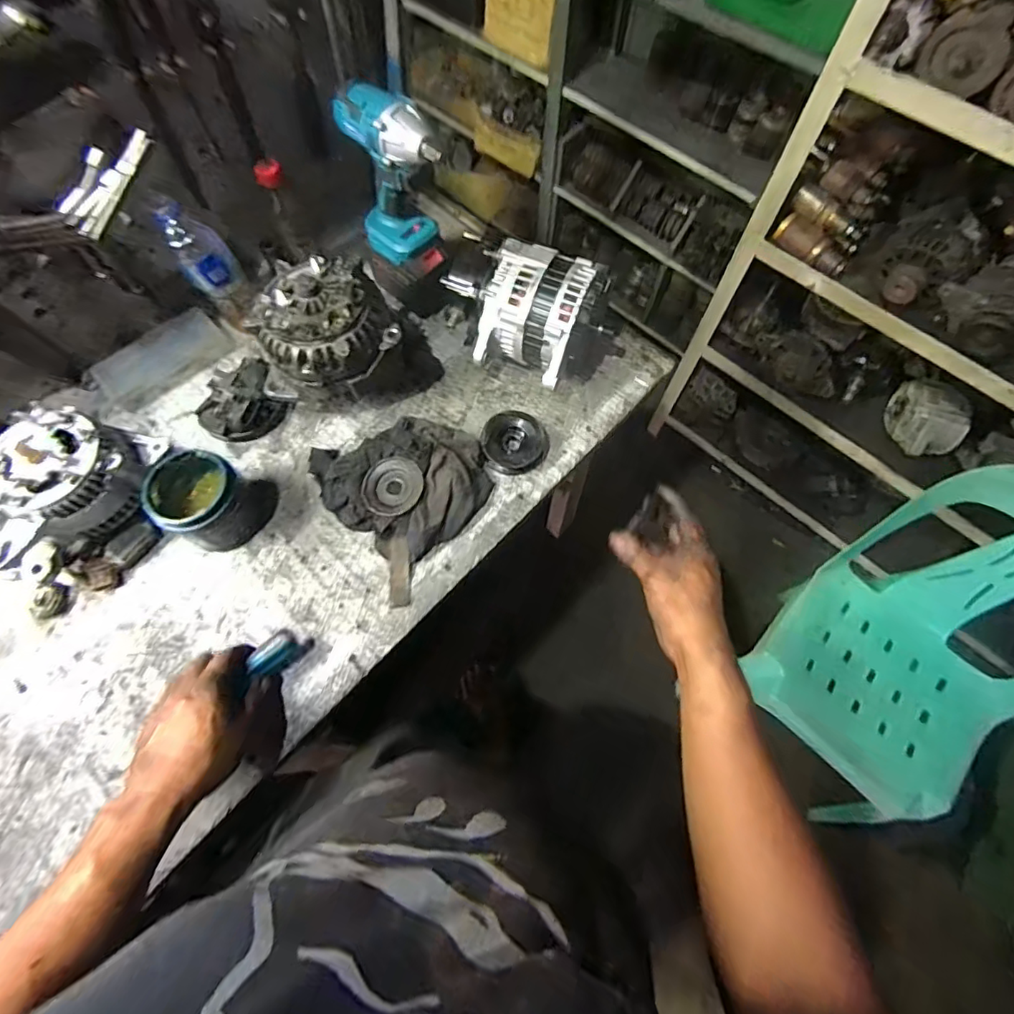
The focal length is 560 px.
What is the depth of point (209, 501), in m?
0.599
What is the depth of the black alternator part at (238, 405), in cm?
72.5
